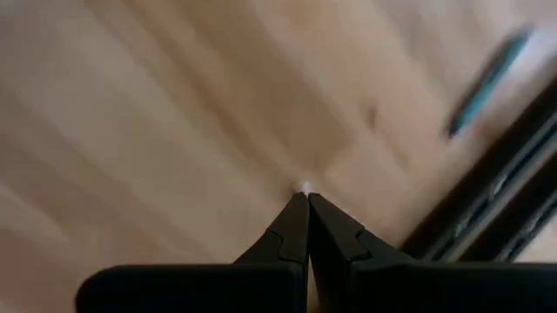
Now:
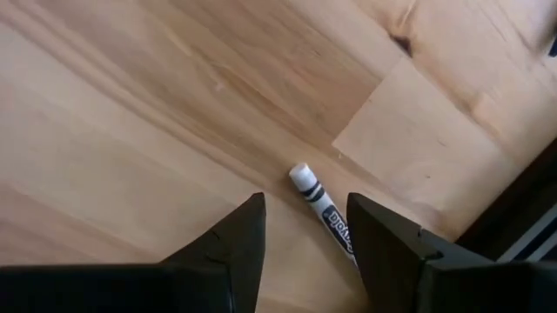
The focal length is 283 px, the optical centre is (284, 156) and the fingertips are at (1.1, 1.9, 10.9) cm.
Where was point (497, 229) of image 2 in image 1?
[419, 243]
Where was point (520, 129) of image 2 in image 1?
[434, 178]
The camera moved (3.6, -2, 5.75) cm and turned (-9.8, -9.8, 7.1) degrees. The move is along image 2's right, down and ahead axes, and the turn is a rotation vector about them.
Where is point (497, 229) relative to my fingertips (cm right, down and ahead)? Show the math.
Match in image 1: (419, 243)
Lens distortion: small
With the camera's turn undone = (419, 243) rotated by (9.8, 9.8, -7.1) degrees = (486, 177)
Shift in y = 177 - 229 = -52 px
Pixels from centre = 177 - 156 = 21 px
Depth = (focal length * move down - pixels from centre * move ahead) / shift = (283 * (-2) - 21 * 5.75) / (-52) = (-566 - 120.75) / (-52) = -686.75 / (-52) = 13.2 cm
Right of the camera ≈ 10.1 cm
Down from the camera ≈ 3.4 cm
From the fingertips = (right, down, depth) - fingertips = (10.1, 3.4, 13.2) - (1.1, 1.9, 10.9) = (9.0, 1.5, 2.3) cm
Would the fingertips close on that exact spot? no
